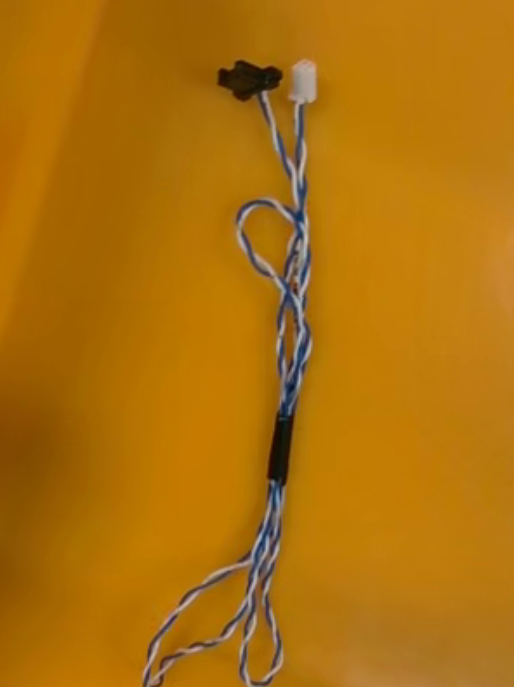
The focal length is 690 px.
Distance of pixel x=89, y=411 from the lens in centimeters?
19.1
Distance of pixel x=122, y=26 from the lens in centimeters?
17.2
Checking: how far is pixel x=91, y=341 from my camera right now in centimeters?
18.7
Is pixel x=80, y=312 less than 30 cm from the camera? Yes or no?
yes
